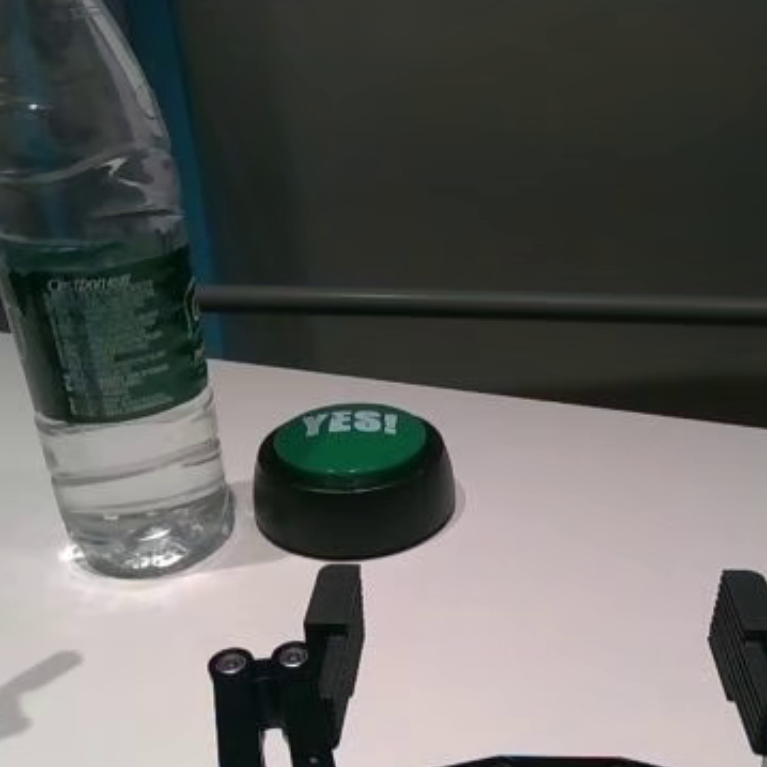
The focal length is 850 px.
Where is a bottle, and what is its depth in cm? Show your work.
Position in the image: (73, 180)
Endpoints: (0, 286), (187, 243)
Span in the image = sqrt((187 - 0)^2 + (286 - 243)^2) = 192 px
True span: about 5.9 cm
Depth = focal length * true span / span in the image = 850 * 5.9 / 192 = 26.1 cm
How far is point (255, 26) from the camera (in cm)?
82.8
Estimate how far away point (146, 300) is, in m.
0.274
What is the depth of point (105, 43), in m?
0.240
